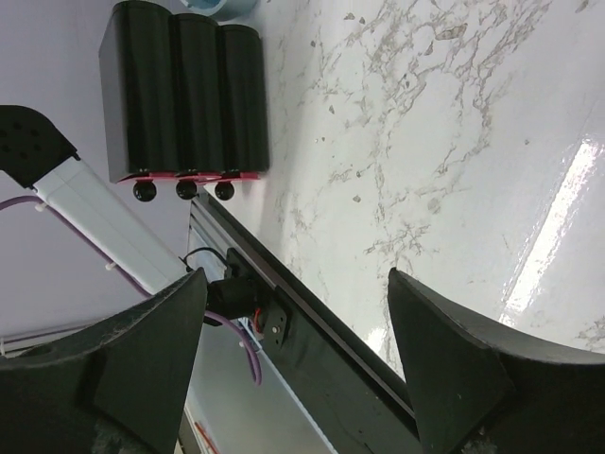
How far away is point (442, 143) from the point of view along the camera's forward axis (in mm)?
297

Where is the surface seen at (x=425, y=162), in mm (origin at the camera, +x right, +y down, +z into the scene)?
(106, -56, 312)

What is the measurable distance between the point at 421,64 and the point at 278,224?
281mm

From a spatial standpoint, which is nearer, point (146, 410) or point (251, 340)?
point (146, 410)

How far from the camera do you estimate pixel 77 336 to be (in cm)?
8.6

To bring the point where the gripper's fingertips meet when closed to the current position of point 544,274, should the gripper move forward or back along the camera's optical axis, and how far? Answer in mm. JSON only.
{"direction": "forward", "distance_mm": 95}

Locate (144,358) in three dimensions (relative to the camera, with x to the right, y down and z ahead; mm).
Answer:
(-39, 32, 90)

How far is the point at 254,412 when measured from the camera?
625mm

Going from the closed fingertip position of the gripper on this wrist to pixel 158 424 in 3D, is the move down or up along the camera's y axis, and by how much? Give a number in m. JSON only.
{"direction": "down", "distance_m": 0.032}

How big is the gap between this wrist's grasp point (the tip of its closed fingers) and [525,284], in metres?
0.19

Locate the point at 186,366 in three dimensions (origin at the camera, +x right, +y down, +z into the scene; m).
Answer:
(-0.038, 0.046, 0.123)

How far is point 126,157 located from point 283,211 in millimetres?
203

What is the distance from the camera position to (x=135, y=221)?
43.5cm

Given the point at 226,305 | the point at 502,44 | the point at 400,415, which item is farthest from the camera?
the point at 226,305

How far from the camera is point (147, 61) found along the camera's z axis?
0.42m

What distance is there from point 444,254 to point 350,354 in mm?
178

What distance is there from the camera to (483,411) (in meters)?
0.07

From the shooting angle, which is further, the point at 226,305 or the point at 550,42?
the point at 226,305

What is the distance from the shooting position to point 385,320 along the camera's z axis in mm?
365

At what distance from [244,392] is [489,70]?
0.61m

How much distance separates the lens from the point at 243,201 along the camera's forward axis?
60.2 cm

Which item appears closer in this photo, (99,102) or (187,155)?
(187,155)

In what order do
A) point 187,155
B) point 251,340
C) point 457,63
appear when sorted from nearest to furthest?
point 457,63 → point 187,155 → point 251,340

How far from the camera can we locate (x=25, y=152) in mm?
345

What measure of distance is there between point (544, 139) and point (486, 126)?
0.137 feet

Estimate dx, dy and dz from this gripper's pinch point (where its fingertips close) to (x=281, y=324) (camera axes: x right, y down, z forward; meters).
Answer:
(-0.025, 0.113, 0.362)

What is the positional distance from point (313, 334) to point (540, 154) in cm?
32.1
